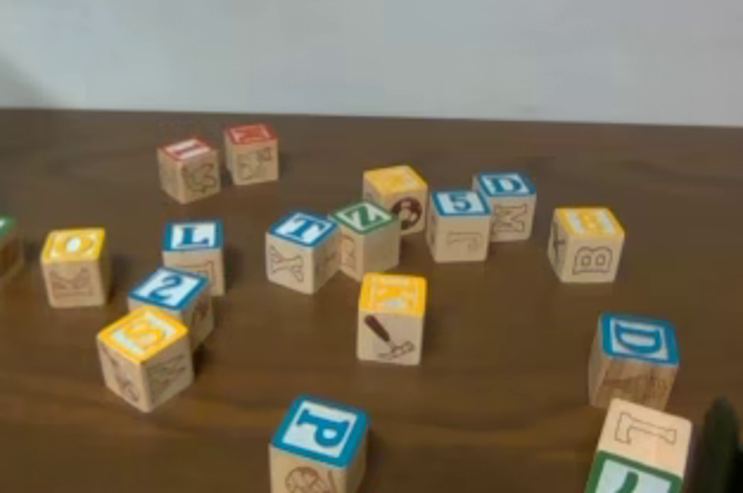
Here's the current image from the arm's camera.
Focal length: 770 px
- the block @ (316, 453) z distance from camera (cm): 27.7
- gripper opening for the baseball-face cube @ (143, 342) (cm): 4.4
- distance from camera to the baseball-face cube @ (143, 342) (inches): 13.1
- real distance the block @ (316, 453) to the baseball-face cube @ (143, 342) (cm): 9.7
